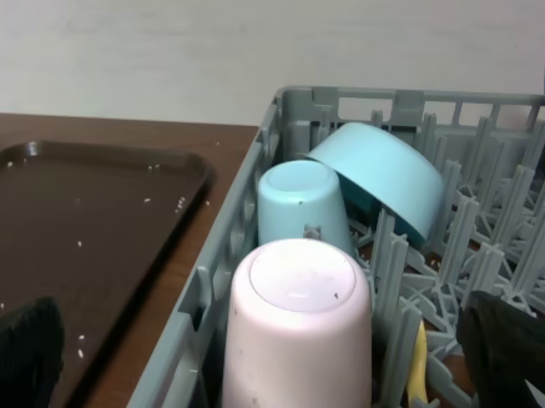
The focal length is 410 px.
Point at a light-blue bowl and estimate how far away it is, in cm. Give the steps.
Position in the image: (372, 157)
Edges: (336, 131), (436, 215)
Apparent size = √((436 - 336)² + (215 - 131)²) = 131 px
Actual size ≈ 9.9 cm
Depth = focal length · actual size / apparent size = 410 · 9.9 / 131 = 31.0 cm
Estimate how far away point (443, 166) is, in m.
0.467
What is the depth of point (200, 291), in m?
0.215
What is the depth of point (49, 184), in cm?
49.0
